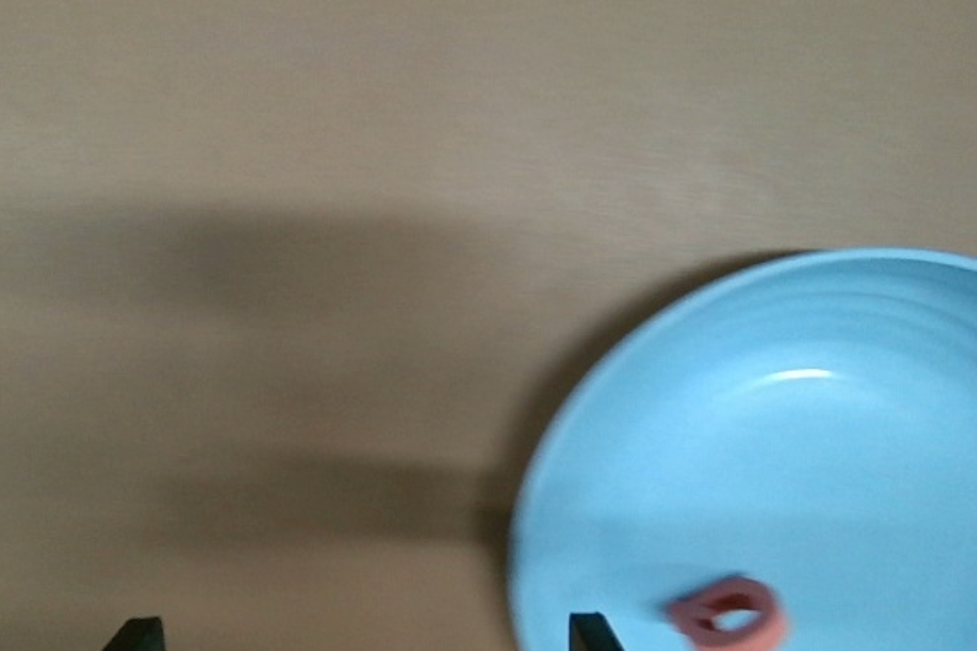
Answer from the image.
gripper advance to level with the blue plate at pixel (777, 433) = 6 centimeters
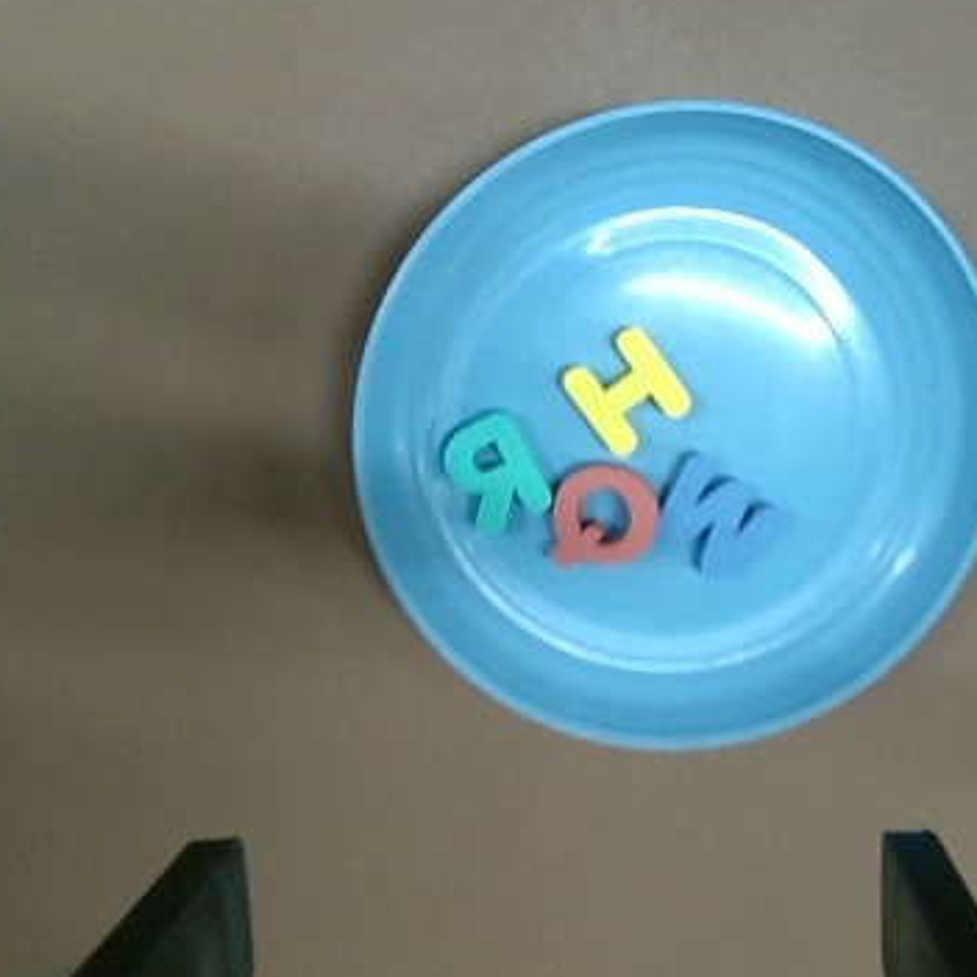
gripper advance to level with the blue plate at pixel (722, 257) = 18 centimeters
